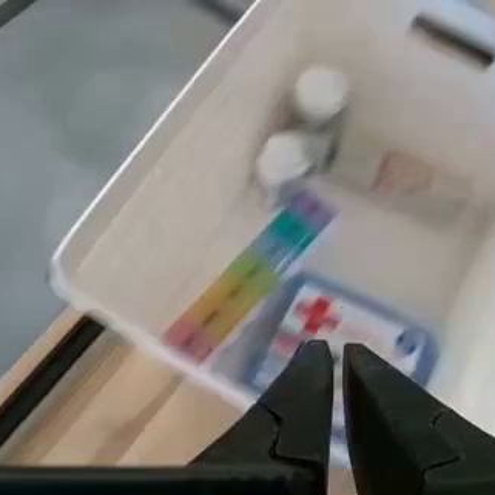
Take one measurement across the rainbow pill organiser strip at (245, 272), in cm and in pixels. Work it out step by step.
True span ≈ 4.8 cm
Endpoints: (233, 261), (267, 293)
Span in the image = √((267 - 233)² + (293 - 261)²) = 47 px
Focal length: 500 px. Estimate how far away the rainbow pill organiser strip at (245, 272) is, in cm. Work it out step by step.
Distance from the camera = focal length · true span / span in the image = 500 · 4.8 / 47 = 51.1 cm
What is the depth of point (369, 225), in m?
0.56
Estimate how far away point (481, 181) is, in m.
0.53
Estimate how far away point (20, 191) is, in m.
1.43
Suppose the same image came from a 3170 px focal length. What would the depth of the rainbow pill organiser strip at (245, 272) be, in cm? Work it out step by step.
Distance from the camera = focal length · true span / span in the image = 3170 · 4.8 / 47 = 323.7 cm
